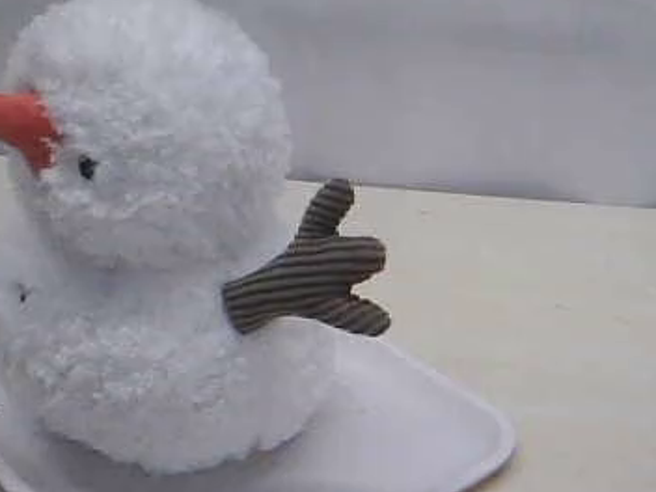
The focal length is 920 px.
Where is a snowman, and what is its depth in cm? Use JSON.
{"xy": [163, 323], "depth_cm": 34.3}
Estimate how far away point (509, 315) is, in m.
0.542
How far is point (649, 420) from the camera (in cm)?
46.4
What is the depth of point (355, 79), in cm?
66.5
